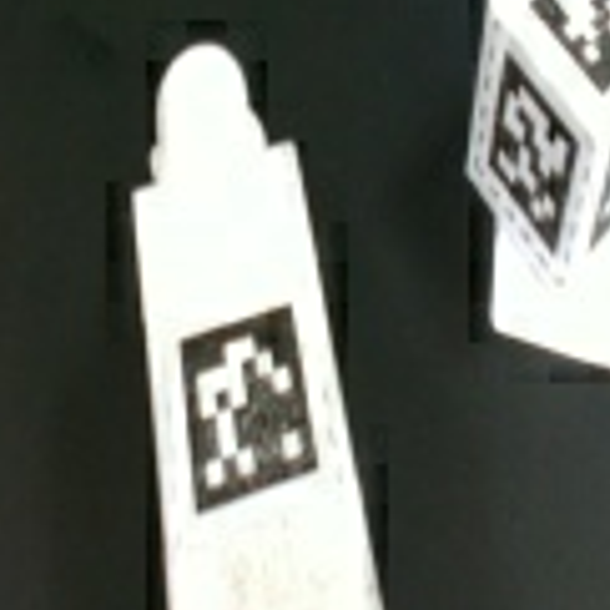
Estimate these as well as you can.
[request] Estimate how far from the lens the spot at (572, 264) is. A rough figure will do.
[reply] 0.17 m
[request] At what distance from the camera does the spot at (244, 153) appear? A rough figure will do.
[reply] 0.15 m
[request] Give the depth of the spot at (274, 370) relative to the camera. A rough figure will do.
[reply] 0.13 m
[request] From the camera, how far is the spot at (607, 143)? A rough figure will do.
[reply] 0.15 m
[request] Give me the depth of the spot at (118, 400). A rough figure will do.
[reply] 0.17 m
[request] How far is the spot at (274, 370) to the spot at (244, 153)? A rough figure will do.
[reply] 0.03 m
[request] i need the depth for the spot at (143, 405)
A rough figure will do.
[reply] 0.17 m
[request] What is the distance between the camera and the spot at (395, 461)? A rough figure will do.
[reply] 0.16 m
